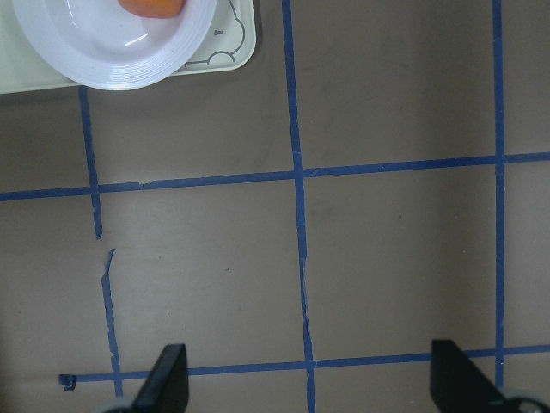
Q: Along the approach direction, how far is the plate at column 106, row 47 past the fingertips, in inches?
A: About 12.7in
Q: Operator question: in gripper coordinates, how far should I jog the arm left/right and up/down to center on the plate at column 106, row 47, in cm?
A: Left by 21.0cm / up by 20.6cm
